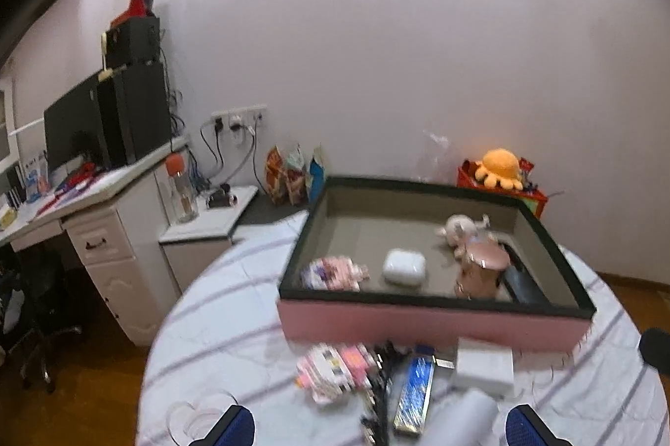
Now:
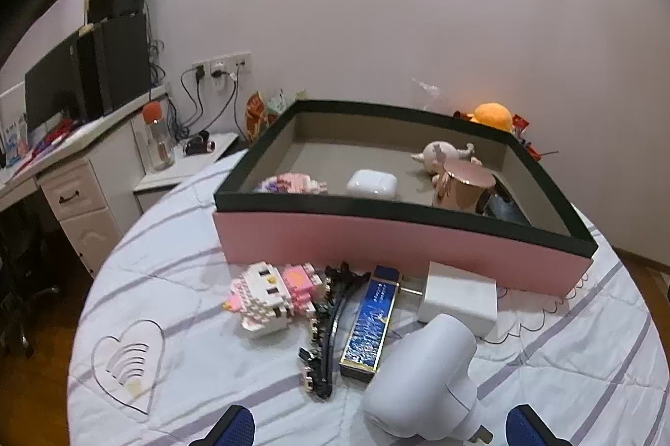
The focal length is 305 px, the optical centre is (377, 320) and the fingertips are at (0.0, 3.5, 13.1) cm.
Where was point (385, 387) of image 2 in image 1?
[429, 441]
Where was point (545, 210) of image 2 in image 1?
[552, 274]
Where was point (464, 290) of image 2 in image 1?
[487, 361]
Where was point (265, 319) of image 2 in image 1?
[333, 395]
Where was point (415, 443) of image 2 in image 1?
out of view
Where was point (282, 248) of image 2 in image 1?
[336, 330]
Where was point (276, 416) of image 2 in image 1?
out of view
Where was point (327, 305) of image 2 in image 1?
[380, 380]
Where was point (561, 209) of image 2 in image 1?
[564, 273]
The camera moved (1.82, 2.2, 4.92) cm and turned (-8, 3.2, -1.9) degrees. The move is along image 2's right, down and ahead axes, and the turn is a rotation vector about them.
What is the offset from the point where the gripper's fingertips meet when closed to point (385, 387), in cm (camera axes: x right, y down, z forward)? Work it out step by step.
In image 1: (429, 441)
Lens distortion: too large to triangulate
Depth ≈ 13.2 cm
Right of the camera = (x − centre x) × depth ÷ focal length = (385 − 377) × 13.2 ÷ 305 = 0.3 cm
Down from the camera = (y − centre y) × depth ÷ focal length = (387 − 320) × 13.2 ÷ 305 = 2.9 cm
From the fingertips = (right, down, depth) − fingertips = (0.3, 2.9, 13.2) − (0.0, 3.5, 13.1) = (0.3, -0.6, 0.1) cm
Between the fingers? yes
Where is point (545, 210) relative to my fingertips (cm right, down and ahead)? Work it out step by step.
In image 1: (552, 274)
Lens distortion: too large to triangulate
Depth ≈ 25.8 cm
Right of the camera ≈ 17.0 cm
Down from the camera ≈ -11.0 cm
From the fingertips = (right, down, depth) − fingertips = (17.0, -11.0, 25.8) − (0.0, 3.5, 13.1) = (17.0, -14.5, 12.7) cm
Between the fingers? no
